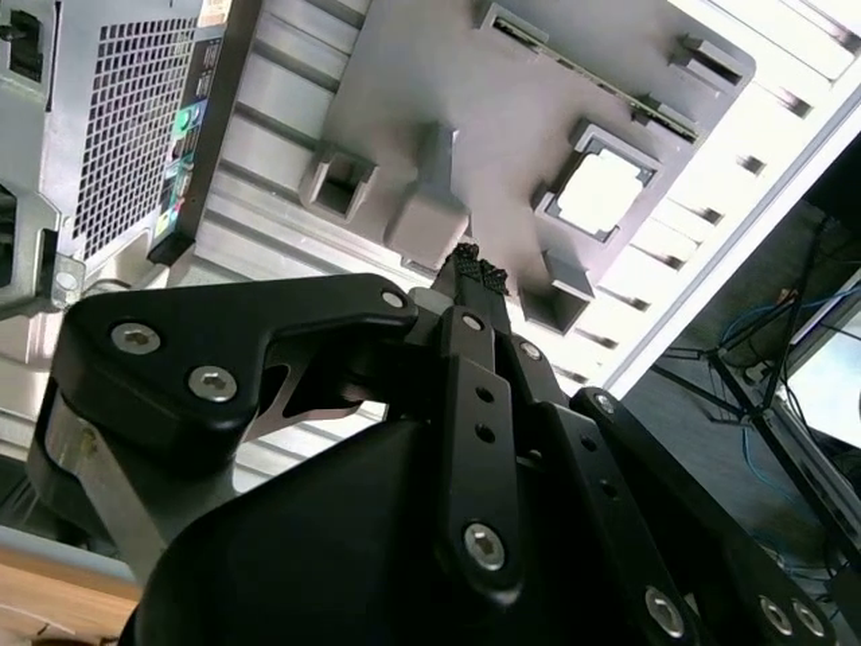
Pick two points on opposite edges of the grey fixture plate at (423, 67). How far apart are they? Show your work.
True size ≈ 21.9 cm
Edges: (349, 63), (677, 174)
Apparent size = √((677 - 349)² + (174 - 63)²) = 346 px
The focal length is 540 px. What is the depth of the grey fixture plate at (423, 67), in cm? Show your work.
Distance from the camera = focal length · true size / apparent size = 540 · 21.9 / 346 = 34.2 cm
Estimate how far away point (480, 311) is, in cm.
14.0
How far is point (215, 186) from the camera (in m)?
0.367
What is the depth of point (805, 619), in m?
0.078
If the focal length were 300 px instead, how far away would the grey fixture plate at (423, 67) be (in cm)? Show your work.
Distance from the camera = focal length · true size / apparent size = 300 · 21.9 / 346 = 19.0 cm
